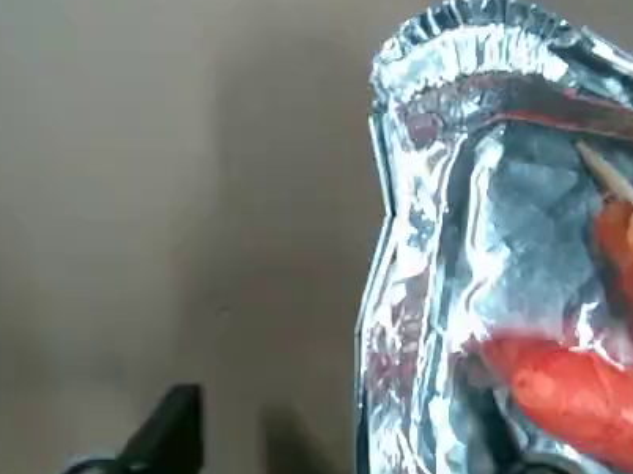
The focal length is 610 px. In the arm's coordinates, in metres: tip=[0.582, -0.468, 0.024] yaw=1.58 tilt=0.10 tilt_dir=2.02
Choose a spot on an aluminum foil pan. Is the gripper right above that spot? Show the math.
Aluminum foil pan: pixel (490, 84)
Spot straight below the gripper: (335, 373)
Offset right in the picture ~ 0.035 m
Offset up in the picture ~ 0.080 m
Picture right, in the arm's axes = (cos(yaw), sin(yaw)) = (cos(1.58), sin(1.58)) = (-0.009, 1.000)
Picture up, in the arm's axes = (-sin(yaw), cos(yaw)) = (-1.000, -0.009)
Move = offset right * picture right + offset up * picture up = 0.035 * (-0.009, 1.000) + 0.080 * (-1.000, -0.009) = (-0.080, 0.034) m
New position = tip + move = (0.582, -0.468) + (-0.080, 0.034) = (0.502, -0.434) m
Length of the move = sqrt((-0.080)**2 + 0.034**2) = 0.087 m
Lined up (within 0.02 m)? 0.087 >= 0.02, so no
